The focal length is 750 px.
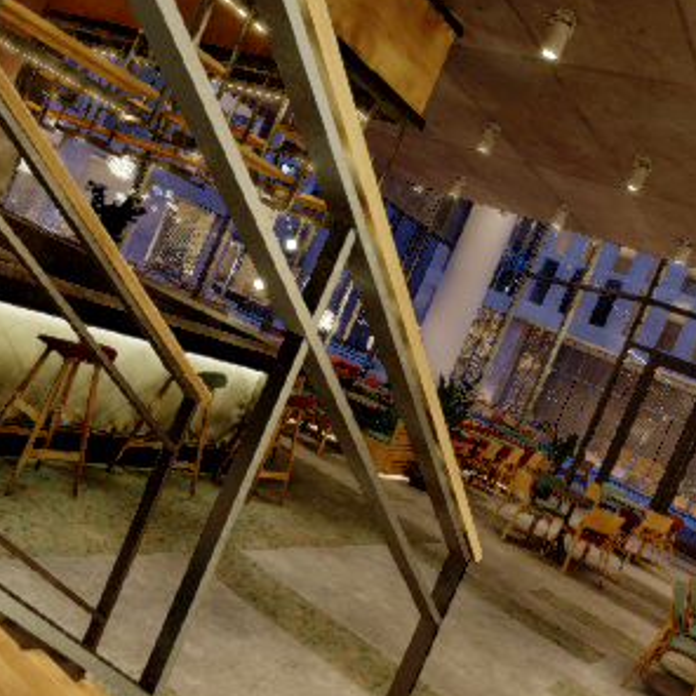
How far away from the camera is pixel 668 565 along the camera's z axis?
1129cm

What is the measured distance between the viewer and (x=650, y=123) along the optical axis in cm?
706

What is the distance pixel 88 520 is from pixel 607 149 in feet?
21.5

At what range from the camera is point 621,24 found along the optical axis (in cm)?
563

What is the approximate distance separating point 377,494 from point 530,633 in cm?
480

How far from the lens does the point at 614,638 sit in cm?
650

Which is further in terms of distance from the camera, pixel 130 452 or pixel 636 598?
pixel 636 598

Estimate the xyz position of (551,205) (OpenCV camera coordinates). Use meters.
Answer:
(3.28, -2.24, 11.73)

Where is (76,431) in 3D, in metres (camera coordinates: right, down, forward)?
(-1.89, 0.61, 5.65)

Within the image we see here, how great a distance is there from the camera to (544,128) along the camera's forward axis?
854 cm

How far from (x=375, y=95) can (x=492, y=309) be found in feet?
135

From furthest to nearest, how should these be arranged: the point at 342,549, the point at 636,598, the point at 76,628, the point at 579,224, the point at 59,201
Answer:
the point at 579,224, the point at 636,598, the point at 342,549, the point at 76,628, the point at 59,201

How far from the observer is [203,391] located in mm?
2767

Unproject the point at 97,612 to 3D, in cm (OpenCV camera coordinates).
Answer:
(-87, 95, 279)

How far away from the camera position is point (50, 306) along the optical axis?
518 centimetres

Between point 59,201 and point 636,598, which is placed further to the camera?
point 636,598

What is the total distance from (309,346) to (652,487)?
35711mm

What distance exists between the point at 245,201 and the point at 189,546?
420cm

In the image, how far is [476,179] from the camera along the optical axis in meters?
12.3

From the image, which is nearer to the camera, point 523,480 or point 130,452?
point 130,452

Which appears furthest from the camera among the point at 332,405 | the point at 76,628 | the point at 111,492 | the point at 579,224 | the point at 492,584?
the point at 579,224

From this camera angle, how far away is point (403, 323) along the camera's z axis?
140cm

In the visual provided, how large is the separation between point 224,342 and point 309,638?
7.93ft
